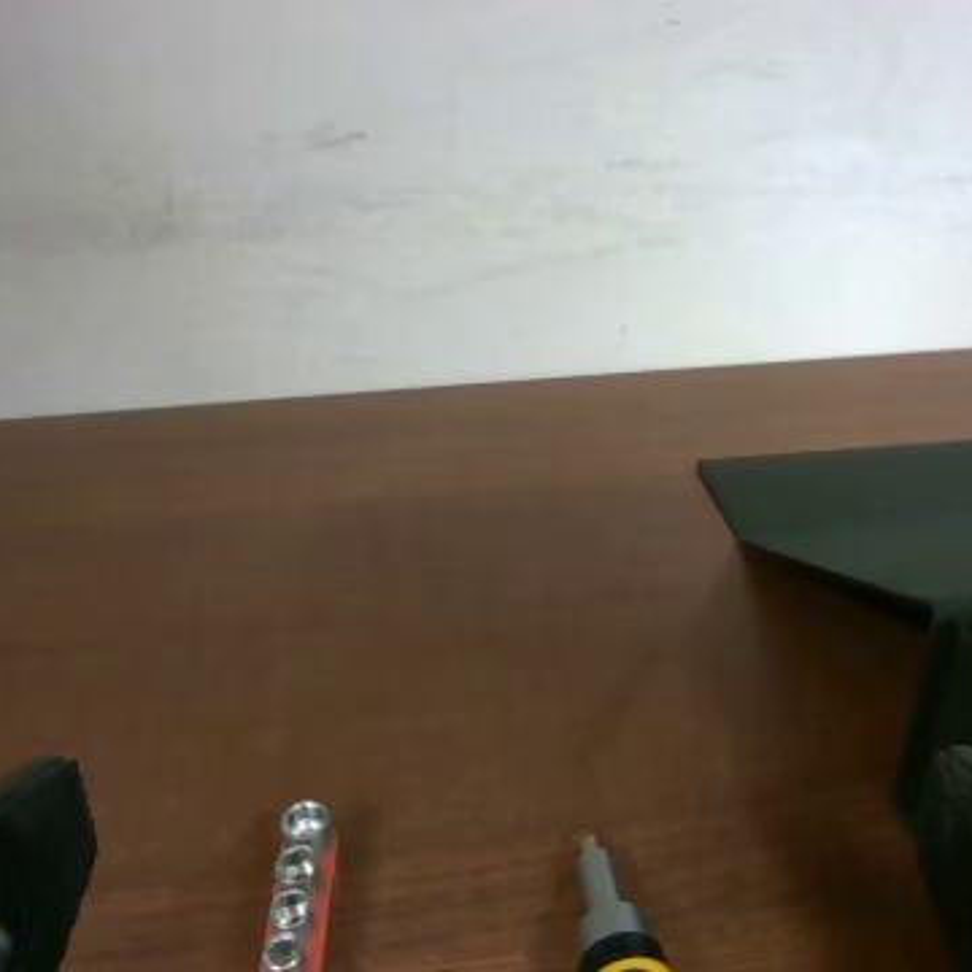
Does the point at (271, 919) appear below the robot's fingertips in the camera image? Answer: yes
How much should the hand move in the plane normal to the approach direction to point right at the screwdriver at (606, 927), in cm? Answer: right: 2.7 / down: 14.4
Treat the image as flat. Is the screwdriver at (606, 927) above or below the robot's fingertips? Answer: below
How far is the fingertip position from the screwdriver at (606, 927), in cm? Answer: 17.3
